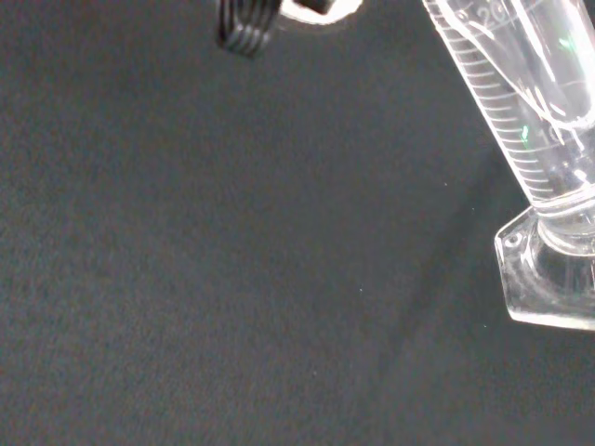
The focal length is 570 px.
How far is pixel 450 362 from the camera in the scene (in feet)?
0.937

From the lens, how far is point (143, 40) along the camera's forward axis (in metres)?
0.229

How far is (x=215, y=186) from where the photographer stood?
0.243 m

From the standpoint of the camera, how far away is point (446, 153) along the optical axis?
0.898ft

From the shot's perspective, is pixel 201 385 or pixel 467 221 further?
pixel 467 221

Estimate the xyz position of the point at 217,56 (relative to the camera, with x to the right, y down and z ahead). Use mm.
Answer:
(-35, -70, 238)

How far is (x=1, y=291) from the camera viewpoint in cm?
22.3

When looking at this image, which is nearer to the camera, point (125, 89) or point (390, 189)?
point (125, 89)

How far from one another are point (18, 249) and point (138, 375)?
0.071 metres

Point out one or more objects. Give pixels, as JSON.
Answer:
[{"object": "cylinder", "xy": [521, 121]}]

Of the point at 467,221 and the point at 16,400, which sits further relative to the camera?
the point at 467,221

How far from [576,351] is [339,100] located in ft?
0.616

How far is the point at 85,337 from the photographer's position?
0.234 meters

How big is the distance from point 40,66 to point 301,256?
0.131 meters

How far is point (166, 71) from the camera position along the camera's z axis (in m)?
0.233

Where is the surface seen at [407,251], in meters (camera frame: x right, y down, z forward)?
(0.052, 0.013, 0.273)

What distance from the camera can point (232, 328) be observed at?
0.825 feet
